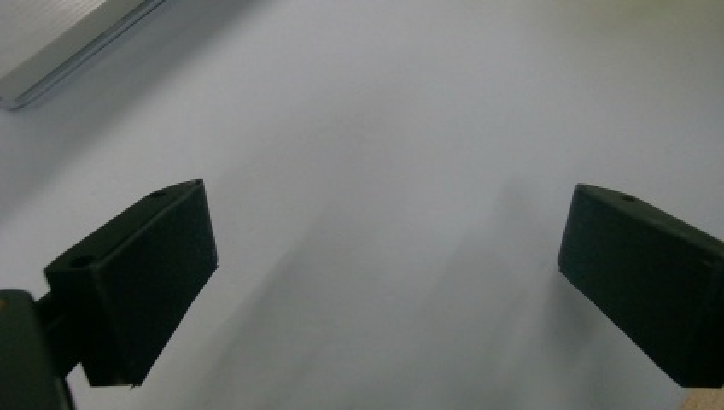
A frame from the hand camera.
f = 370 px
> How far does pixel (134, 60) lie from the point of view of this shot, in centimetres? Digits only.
16.9
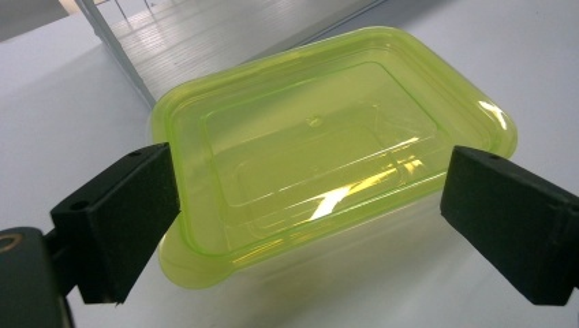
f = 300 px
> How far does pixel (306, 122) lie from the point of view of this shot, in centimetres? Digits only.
20.3
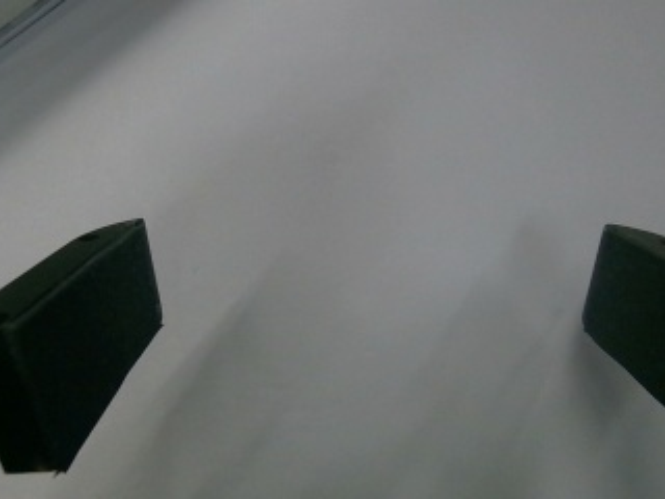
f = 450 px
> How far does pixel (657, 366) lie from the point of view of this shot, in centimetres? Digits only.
7.5
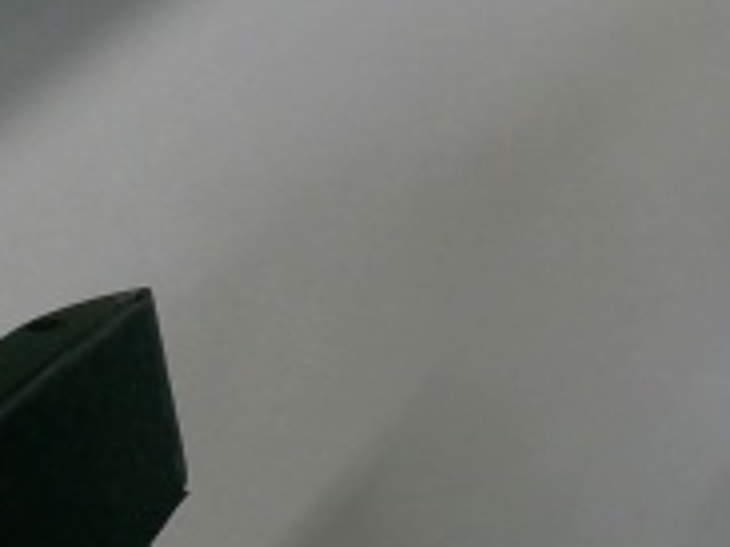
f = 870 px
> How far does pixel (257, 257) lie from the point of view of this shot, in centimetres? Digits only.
14.9
